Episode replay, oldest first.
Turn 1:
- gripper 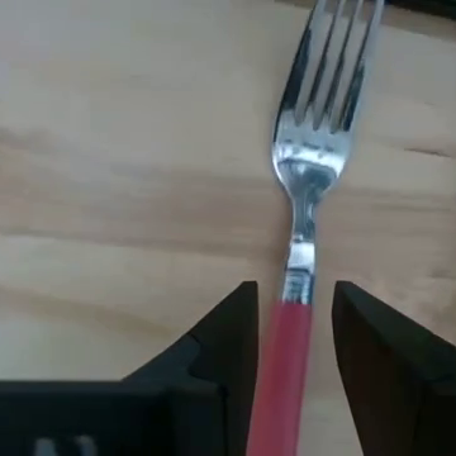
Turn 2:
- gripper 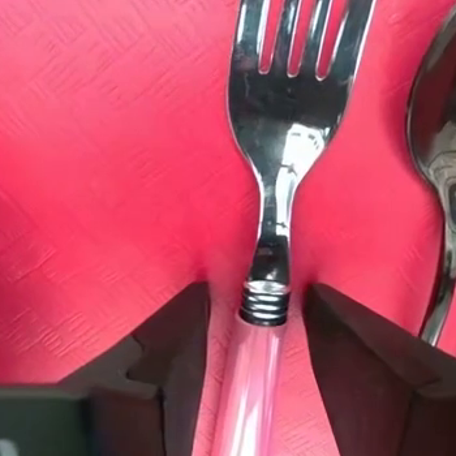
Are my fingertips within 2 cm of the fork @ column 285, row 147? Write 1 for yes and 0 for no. 0
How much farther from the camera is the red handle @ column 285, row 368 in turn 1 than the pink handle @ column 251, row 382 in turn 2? 3 cm.
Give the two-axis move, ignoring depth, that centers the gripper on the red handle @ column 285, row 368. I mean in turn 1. Left: 0 cm and down: 3 cm.
